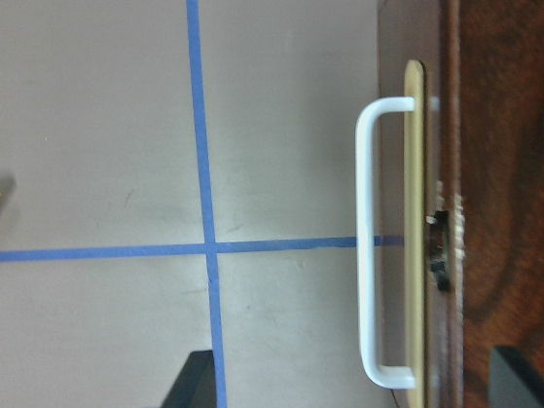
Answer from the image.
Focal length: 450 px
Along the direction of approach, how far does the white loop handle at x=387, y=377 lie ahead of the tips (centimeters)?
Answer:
about 12 cm
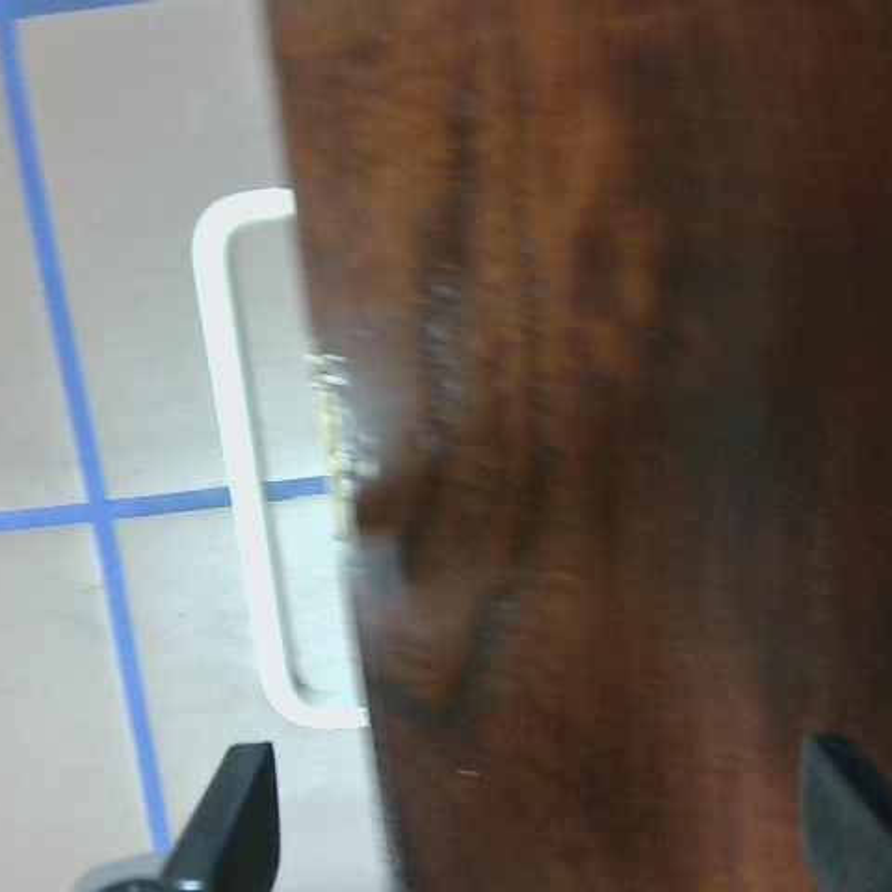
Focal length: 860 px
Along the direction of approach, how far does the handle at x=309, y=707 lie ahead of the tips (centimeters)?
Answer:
about 27 cm
